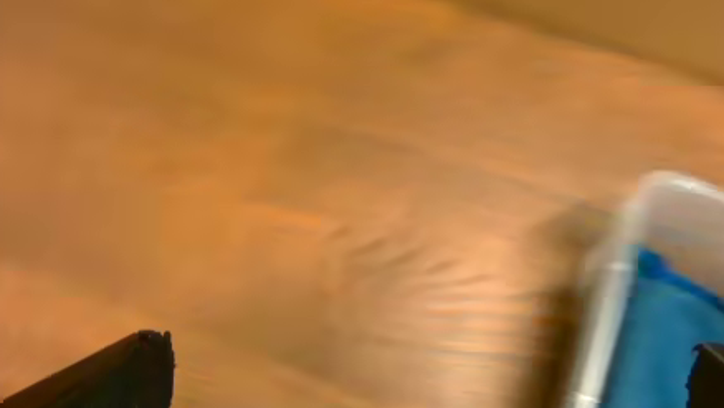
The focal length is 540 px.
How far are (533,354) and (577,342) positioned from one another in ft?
0.126

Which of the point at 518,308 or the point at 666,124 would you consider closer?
the point at 518,308

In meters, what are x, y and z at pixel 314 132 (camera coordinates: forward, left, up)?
(0.494, 0.041, 0.065)

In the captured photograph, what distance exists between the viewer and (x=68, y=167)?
0.497 m

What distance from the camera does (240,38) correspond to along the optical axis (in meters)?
0.526

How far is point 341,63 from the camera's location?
0.513 metres

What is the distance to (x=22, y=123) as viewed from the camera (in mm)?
512

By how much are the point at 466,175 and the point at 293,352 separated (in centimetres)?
20.7

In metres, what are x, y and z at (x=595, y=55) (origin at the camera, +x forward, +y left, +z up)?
(0.502, -0.232, 0.148)

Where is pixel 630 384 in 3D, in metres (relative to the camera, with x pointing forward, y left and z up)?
(0.308, -0.160, -0.108)

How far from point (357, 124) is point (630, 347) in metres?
0.294

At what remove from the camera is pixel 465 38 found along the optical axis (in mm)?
515

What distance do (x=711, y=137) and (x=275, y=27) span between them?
43.4 cm

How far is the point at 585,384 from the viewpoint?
29.7 cm

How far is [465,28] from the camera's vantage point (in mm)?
518

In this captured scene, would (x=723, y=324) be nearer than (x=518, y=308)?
Yes

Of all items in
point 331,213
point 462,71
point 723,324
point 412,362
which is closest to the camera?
point 723,324

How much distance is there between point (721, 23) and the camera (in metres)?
0.424

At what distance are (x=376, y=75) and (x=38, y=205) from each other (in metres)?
0.311

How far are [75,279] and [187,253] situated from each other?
8.9 centimetres

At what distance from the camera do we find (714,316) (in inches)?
12.76

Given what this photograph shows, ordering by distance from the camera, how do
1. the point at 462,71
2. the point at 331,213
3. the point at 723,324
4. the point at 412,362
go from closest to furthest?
the point at 723,324 → the point at 412,362 → the point at 331,213 → the point at 462,71

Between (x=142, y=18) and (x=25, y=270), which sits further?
(x=142, y=18)
